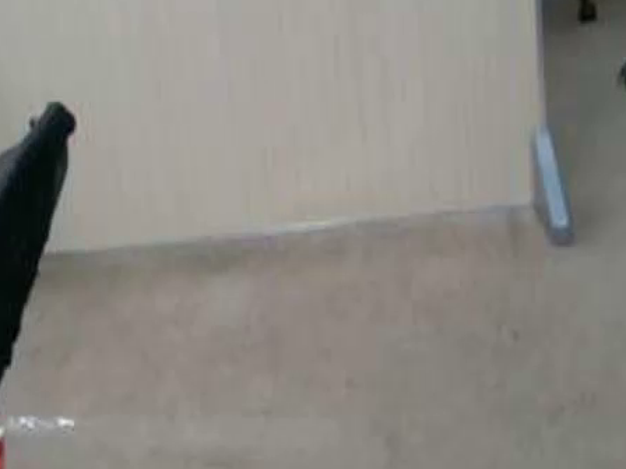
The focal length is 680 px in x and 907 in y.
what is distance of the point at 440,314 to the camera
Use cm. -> 101.9 cm
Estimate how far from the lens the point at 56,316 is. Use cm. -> 120.1 cm
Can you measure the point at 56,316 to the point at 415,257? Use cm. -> 62.8 cm
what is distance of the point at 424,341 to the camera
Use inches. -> 38.4 in
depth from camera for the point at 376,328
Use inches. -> 40.1 in
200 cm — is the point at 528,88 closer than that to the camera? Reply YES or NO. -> YES
